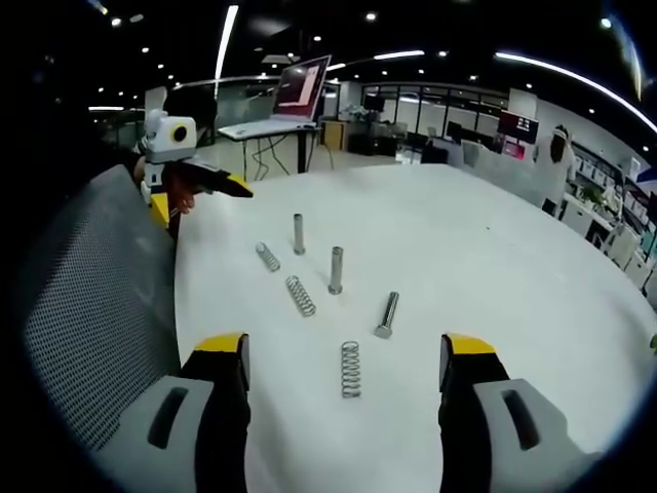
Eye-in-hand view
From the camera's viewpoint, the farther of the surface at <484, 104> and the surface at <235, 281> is the surface at <484, 104>.
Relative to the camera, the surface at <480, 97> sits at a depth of three hundred nineteen centimetres.
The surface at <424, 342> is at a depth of nineteen centimetres.
